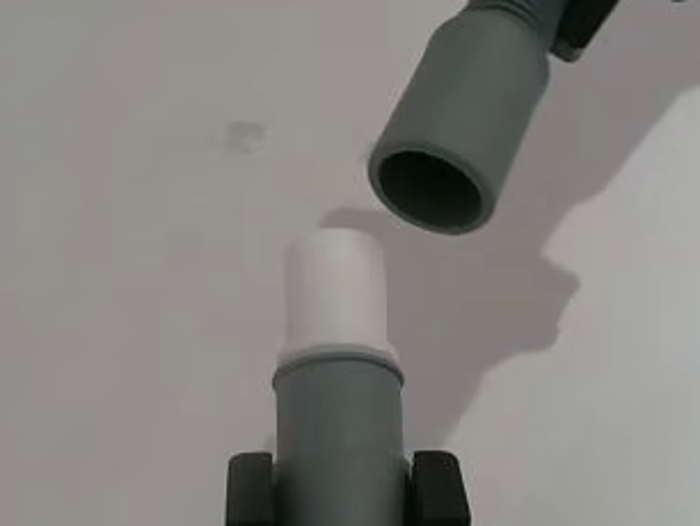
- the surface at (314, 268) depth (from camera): 0.166 metres.
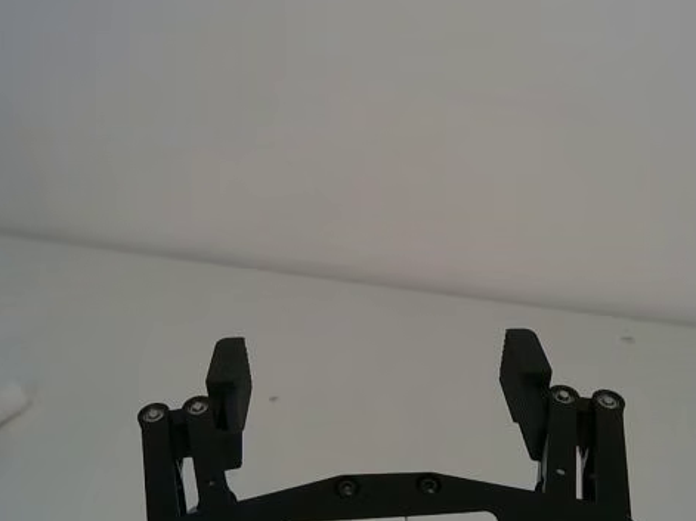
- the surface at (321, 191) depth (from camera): 0.493 metres.
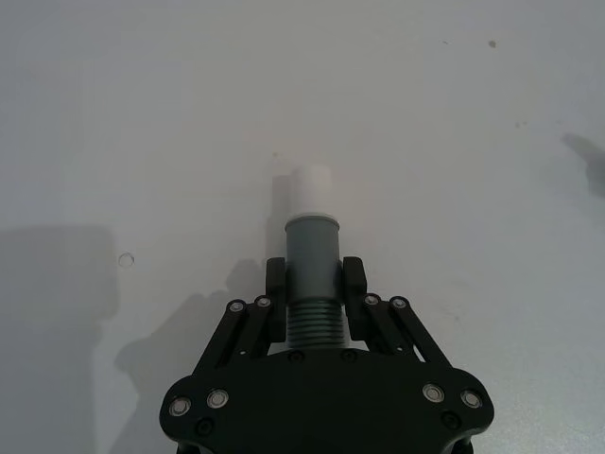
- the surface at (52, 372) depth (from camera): 0.154 metres.
